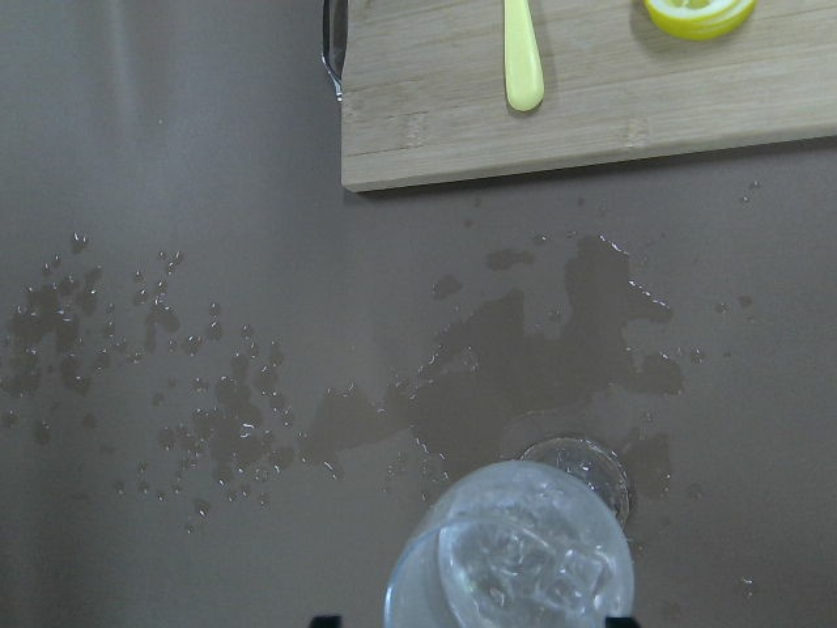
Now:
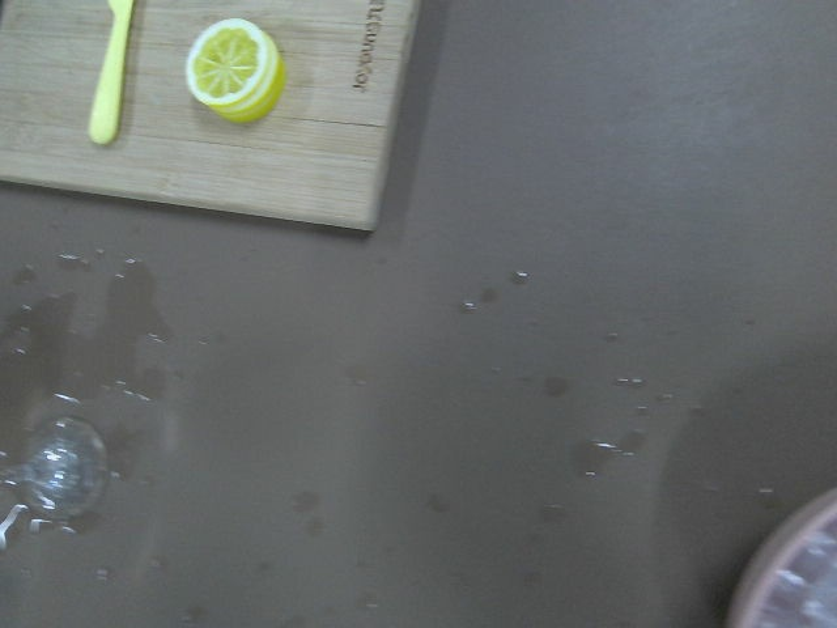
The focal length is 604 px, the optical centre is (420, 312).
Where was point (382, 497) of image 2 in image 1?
out of view
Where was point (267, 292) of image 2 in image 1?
[795, 231]
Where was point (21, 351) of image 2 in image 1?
[469, 370]
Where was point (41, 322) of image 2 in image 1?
[484, 334]
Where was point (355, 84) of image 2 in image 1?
out of view
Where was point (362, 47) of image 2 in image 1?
out of view
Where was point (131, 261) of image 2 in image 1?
[585, 238]
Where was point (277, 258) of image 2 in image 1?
[797, 188]
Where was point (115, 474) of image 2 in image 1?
[646, 489]
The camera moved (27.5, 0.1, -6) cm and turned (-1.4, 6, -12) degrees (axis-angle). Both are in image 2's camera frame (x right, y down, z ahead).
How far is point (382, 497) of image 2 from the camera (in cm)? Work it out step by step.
Match in image 1: out of view, so can't triangulate
Depth by eye ~ 37.1 cm
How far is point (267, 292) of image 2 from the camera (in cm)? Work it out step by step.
Match in image 1: (795, 231)
Lens distortion: small
With the camera's turn undone = (795, 231) rotated by (1.4, -6, 12) degrees = (723, 290)
Shift in x = 723 - 267 = 456 px
Pixels from centre = 723 - 420 = 303 px
Depth = (focal length * move right - pixels from centre * move ahead) / shift = (604 * 27.5 - 303 * (-6)) / 456 = (16610 - (-1818)) / 456 = 18428 / 456 = 40.4 cm
